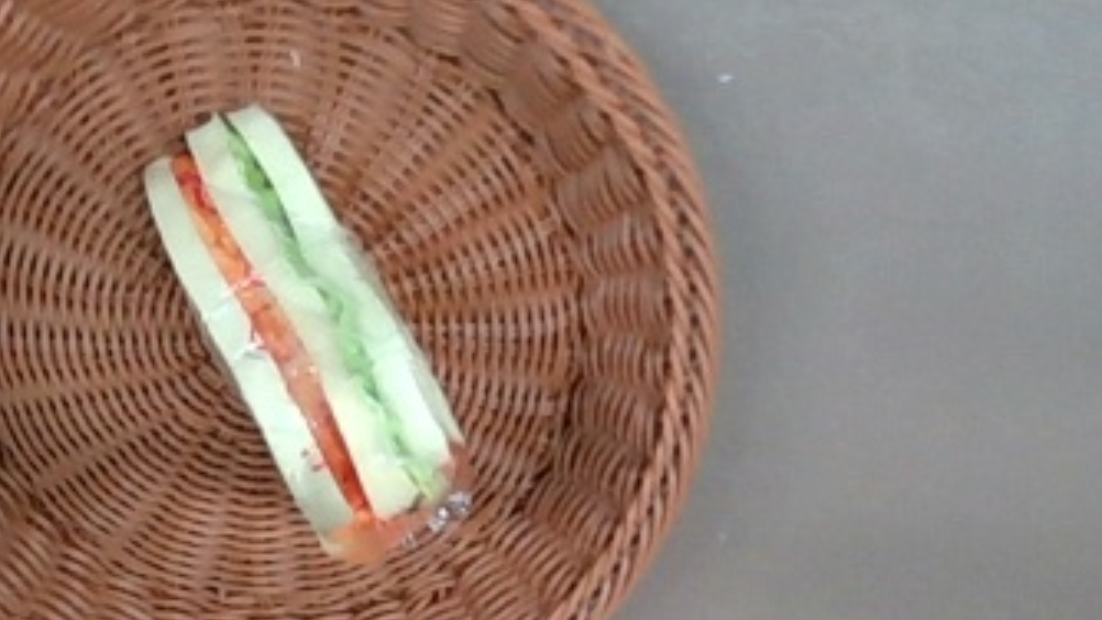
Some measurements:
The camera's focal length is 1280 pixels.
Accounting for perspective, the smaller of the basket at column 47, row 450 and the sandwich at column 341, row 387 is the sandwich.
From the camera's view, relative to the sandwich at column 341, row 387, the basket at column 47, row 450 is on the left.
